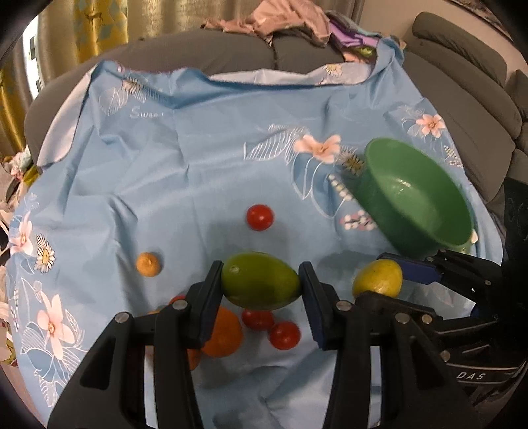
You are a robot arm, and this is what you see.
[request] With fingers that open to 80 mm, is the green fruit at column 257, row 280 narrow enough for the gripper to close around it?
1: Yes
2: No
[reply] 1: Yes
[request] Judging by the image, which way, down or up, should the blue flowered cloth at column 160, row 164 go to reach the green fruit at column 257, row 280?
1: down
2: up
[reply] 1: down
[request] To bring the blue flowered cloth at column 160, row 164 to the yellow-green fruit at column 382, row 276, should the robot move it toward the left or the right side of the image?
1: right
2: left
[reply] 1: right
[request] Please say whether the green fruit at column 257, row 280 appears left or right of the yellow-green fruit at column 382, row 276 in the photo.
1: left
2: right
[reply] 1: left
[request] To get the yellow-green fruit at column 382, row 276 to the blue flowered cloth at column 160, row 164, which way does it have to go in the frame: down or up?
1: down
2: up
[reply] 2: up
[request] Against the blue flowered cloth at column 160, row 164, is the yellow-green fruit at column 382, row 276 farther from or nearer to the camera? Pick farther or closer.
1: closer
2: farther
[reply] 1: closer
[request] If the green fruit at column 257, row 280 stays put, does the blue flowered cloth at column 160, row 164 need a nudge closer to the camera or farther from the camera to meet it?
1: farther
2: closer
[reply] 2: closer
